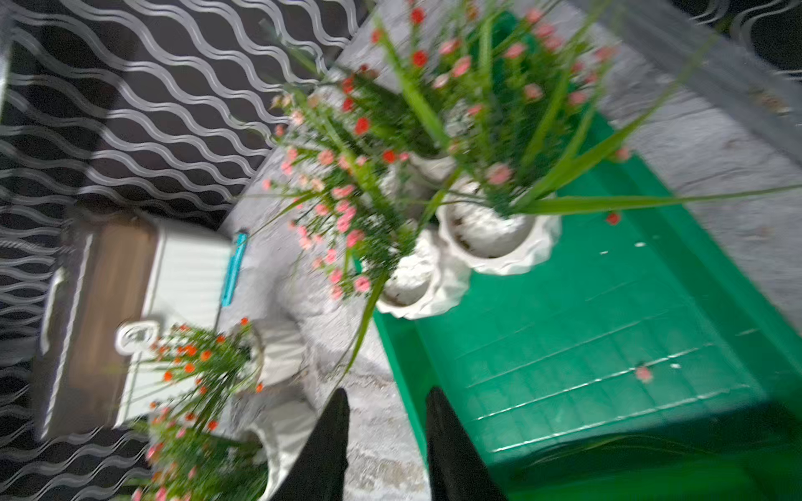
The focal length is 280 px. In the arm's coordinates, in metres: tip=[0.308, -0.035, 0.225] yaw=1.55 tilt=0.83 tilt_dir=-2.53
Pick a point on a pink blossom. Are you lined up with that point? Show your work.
Pink blossom: pixel (499, 174)
Where the gripper would land if lowered straight down: (510, 339)
Offset right in the picture ≈ 0.024 m, ignoring height (the point only appears left of the landing spot because of the viewpoint)
Offset up in the picture ≈ 0.102 m
Picture right, in the arm's axes = (cos(yaw), sin(yaw)) = (cos(1.55), sin(1.55)) = (0.021, 1.000)
Picture up, in the arm's axes = (-sin(yaw), cos(yaw)) = (-1.000, 0.021)
Move = offset right × picture right + offset up × picture up = 0.024 × (0.021, 1.000) + 0.102 × (-1.000, 0.021) = (-0.101, 0.026) m
New position = tip + move = (0.308, -0.035) + (-0.101, 0.026) = (0.207, -0.009) m
Distance to move = √((-0.101)² + 0.026²) = 0.104 m
Lined up (within 0.02 m)? 0.104 ≥ 0.02, so no
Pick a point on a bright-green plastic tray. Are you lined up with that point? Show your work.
Bright-green plastic tray: pixel (639, 294)
Where the gripper would land if lowered straight down: (510, 339)
Offset right in the picture ≈ 0.098 m
Offset up in the picture ≈ 0.039 m
Picture right, in the arm's axes = (cos(yaw), sin(yaw)) = (cos(1.55), sin(1.55)) = (0.021, 1.000)
Picture up, in the arm's axes = (-sin(yaw), cos(yaw)) = (-1.000, 0.021)
Move = offset right × picture right + offset up × picture up = 0.098 × (0.021, 1.000) + 0.039 × (-1.000, 0.021) = (-0.037, 0.099) m
New position = tip + move = (0.308, -0.035) + (-0.037, 0.099) = (0.271, 0.064) m
Distance to move = √((-0.037)² + 0.099²) = 0.106 m
Lined up (within 0.02 m)? 0.106 ≥ 0.02, so no
